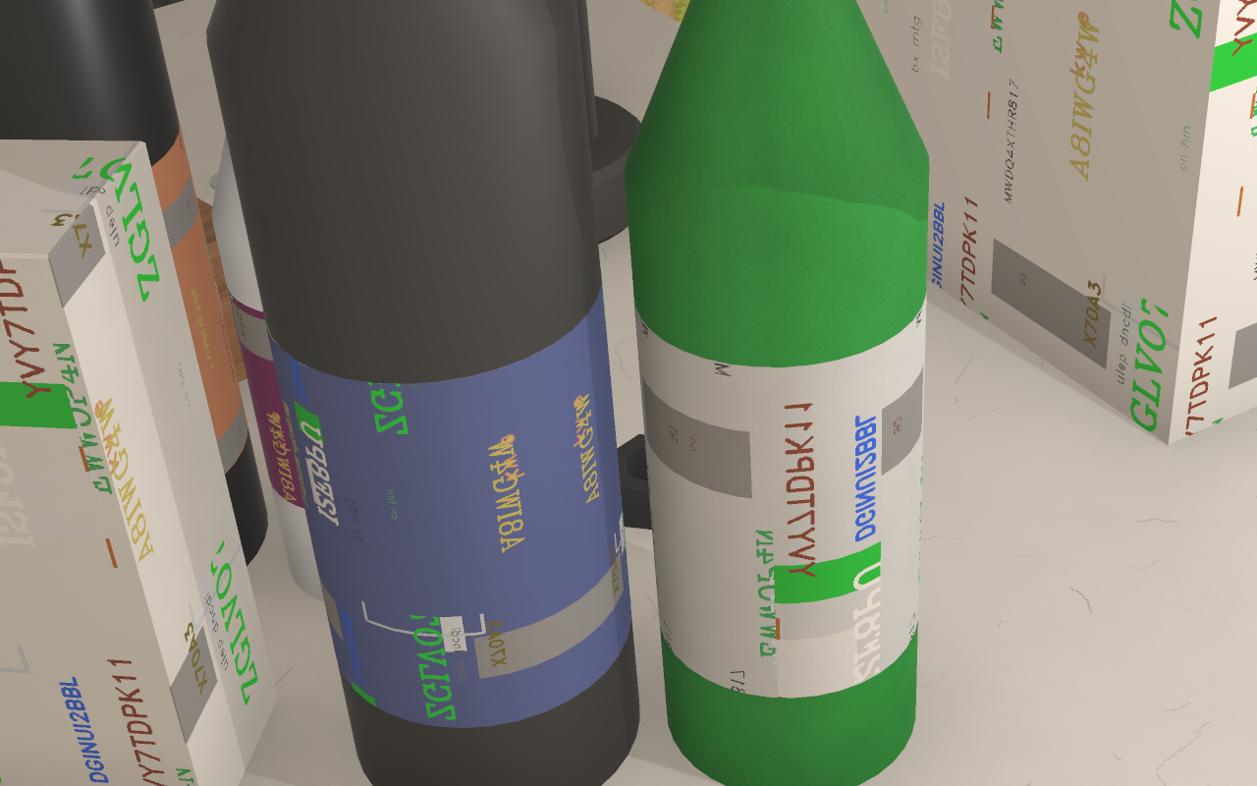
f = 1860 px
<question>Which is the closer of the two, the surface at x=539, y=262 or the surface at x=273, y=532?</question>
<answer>Going with the surface at x=539, y=262.</answer>
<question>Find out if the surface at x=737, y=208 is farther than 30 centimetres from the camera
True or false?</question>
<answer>true</answer>
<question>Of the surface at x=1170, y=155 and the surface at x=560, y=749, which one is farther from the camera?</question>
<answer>The surface at x=1170, y=155 is further away.</answer>
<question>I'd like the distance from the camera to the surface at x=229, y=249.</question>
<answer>About 55.5 centimetres from the camera.</answer>
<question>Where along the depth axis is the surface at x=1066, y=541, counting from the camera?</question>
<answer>Roughly 62.4 centimetres from the viewpoint.</answer>
